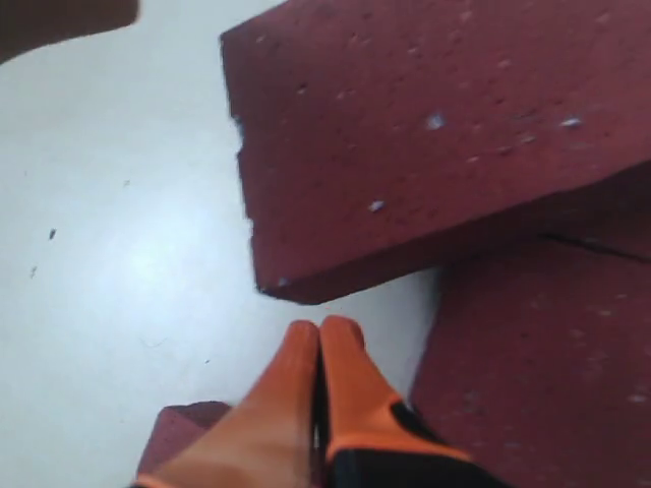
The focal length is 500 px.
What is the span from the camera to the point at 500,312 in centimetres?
20.0

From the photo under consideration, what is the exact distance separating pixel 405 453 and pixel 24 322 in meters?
0.360

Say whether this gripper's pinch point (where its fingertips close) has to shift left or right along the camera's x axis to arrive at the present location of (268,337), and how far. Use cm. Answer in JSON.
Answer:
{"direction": "left", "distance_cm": 3.1}

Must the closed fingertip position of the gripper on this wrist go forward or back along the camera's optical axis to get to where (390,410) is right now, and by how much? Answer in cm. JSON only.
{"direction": "back", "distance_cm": 4.2}

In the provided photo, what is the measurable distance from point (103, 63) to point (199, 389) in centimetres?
27.2

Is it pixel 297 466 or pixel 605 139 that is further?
pixel 605 139

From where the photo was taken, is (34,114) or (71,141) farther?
(34,114)

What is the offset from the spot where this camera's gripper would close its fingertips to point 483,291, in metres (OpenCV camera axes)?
(0.065, -0.004, 0.084)

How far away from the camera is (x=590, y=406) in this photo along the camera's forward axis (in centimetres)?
18.1

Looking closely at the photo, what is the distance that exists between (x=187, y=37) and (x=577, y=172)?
1.012ft

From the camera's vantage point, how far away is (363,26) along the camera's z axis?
19.4 centimetres

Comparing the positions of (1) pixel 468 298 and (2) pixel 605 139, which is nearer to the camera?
(2) pixel 605 139

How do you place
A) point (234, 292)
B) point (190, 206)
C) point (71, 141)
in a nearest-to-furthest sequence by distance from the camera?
point (234, 292) → point (190, 206) → point (71, 141)

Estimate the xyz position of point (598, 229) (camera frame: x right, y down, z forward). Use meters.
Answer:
(0.105, 0.002, 0.194)

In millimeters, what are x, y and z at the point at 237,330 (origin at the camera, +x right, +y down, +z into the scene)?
(-50, 62, 290)

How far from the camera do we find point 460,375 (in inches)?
7.83

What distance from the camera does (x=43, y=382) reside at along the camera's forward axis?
330 millimetres

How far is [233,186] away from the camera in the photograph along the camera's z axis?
0.315 meters

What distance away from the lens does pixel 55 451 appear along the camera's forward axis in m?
0.314

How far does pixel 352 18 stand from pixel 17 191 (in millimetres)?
319

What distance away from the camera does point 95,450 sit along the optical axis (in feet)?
0.997

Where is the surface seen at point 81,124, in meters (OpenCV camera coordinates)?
(-0.184, -0.075, 0.385)

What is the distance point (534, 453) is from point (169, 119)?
0.291 metres

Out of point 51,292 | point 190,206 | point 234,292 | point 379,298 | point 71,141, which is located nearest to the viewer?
point 379,298

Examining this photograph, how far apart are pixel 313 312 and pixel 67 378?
17.4cm

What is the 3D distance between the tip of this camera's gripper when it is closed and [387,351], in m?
0.146

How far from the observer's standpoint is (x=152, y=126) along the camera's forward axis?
1.158ft
